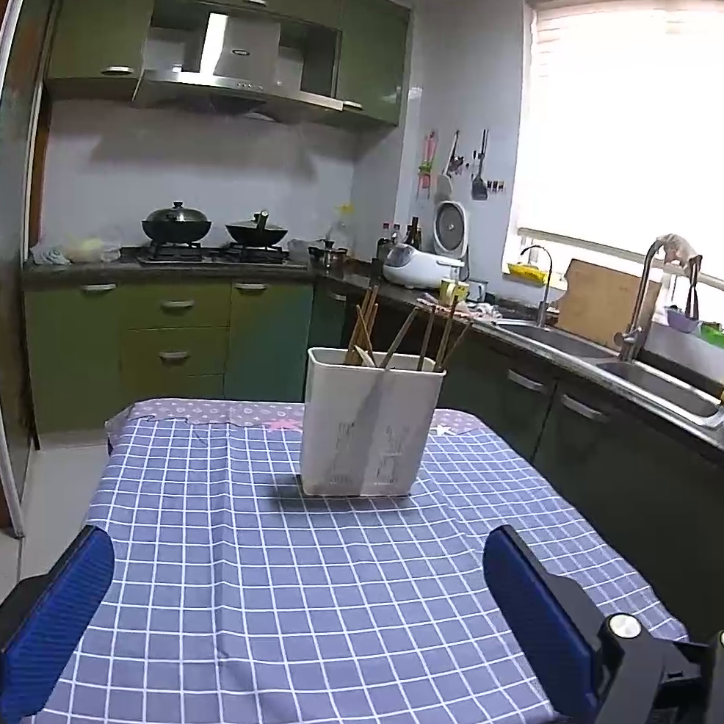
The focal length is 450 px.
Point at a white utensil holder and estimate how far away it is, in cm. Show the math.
Position in the image: (368, 420)
Endpoints: (303, 420), (428, 430)
Apparent size = sqrt((428 - 303)^2 + (430 - 420)^2) = 125 px
Real size ≈ 14.0 cm
Depth = focal length * real size / apparent size = 450 * 14.0 / 125 = 50.4 cm
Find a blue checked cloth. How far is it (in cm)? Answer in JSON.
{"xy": [278, 649], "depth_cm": 30.9}
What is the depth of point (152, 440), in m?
0.588
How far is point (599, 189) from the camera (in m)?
1.260
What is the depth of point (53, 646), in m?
0.077
